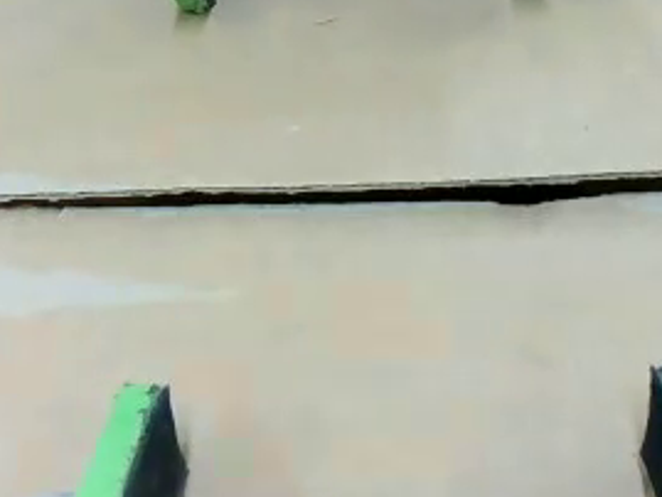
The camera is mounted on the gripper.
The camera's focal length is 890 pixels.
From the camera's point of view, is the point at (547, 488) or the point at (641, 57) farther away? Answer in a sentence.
My answer is the point at (641, 57).
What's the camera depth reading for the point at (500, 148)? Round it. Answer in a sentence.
The depth is 18 centimeters.
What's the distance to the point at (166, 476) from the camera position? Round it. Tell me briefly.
Roughly 14 centimeters.
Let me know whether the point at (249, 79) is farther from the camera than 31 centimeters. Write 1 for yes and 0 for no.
0
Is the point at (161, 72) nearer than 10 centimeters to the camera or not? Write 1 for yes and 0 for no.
0
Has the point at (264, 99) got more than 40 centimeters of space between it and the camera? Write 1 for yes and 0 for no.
0
